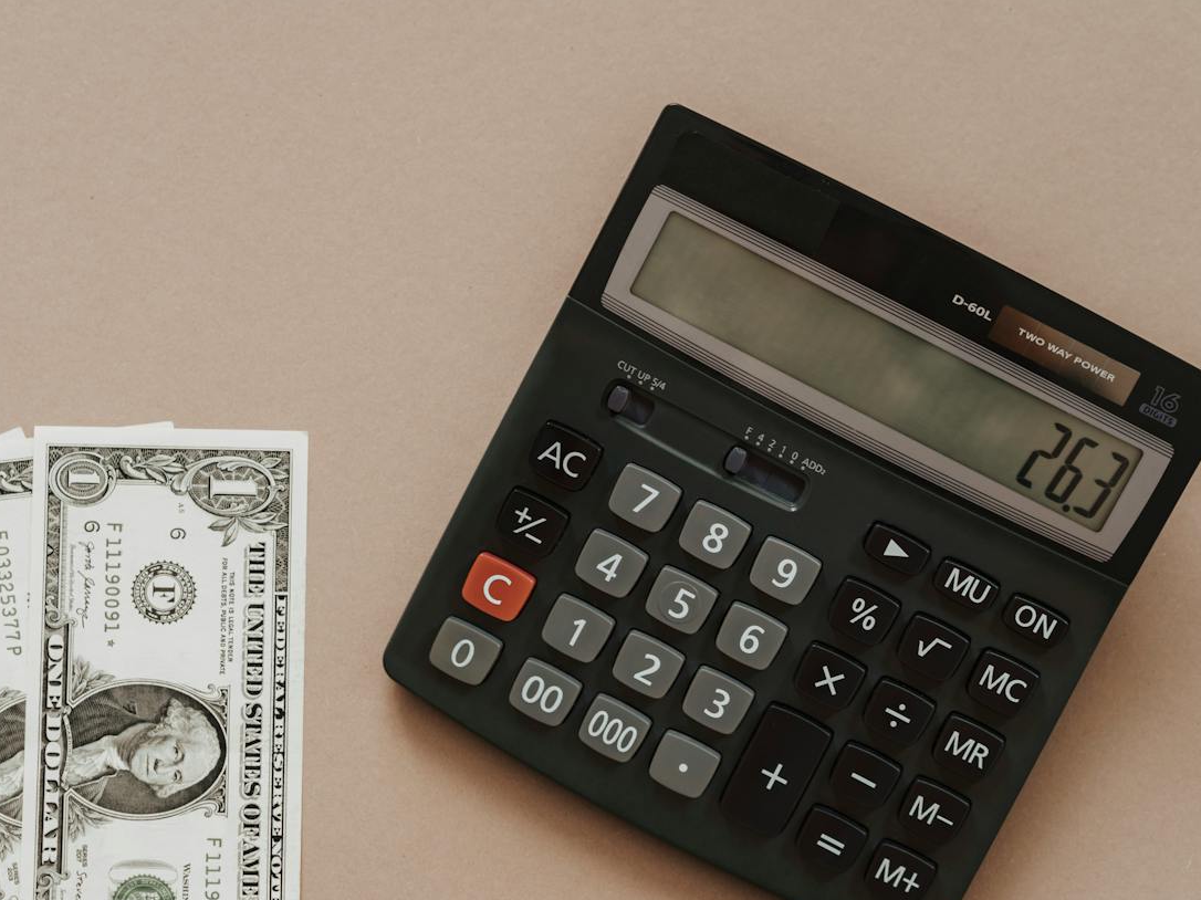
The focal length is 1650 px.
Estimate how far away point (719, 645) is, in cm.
38.3
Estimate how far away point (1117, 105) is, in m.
0.41
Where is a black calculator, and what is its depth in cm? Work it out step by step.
Location: (802, 534)
Edge pixels: (617, 814), (987, 260)
Apparent size = √((987 − 617)² + (814 − 260)²) = 666 px
True size ≈ 15.4 cm
Depth = focal length × true size ÷ apparent size = 1650 × 15.4 ÷ 666 = 38.2 cm
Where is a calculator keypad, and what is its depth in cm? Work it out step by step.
Location: (749, 708)
Edge pixels: (474, 555), (1003, 791)
Apparent size = √((1003 − 474)² + (791 − 555)²) = 579 px
True size ≈ 13.4 cm
Depth = focal length × true size ÷ apparent size = 1650 × 13.4 ÷ 579 = 38.2 cm
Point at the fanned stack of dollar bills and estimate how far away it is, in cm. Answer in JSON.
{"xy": [1, 770], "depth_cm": 40.2}
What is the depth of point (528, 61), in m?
0.41
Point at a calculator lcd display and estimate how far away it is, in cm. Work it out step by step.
Location: (886, 370)
Edge pixels: (648, 252), (1120, 493)
Apparent size = √((1120 − 648)² + (493 − 252)²) = 530 px
True size ≈ 12.2 cm
Depth = focal length × true size ÷ apparent size = 1650 × 12.2 ÷ 530 = 38.0 cm
